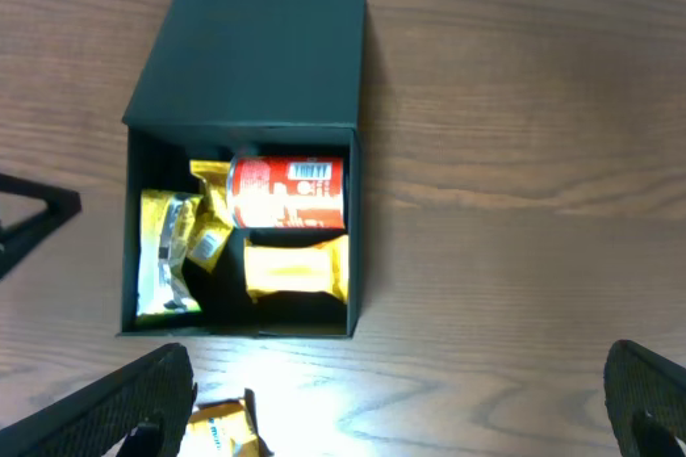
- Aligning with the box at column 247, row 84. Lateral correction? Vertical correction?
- 13.2 cm left / 2.2 cm up
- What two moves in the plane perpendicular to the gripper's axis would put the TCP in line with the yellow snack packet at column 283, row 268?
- 10.4 cm left / 13.8 cm down
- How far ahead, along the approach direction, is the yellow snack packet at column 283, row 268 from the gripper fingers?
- 27.3 cm
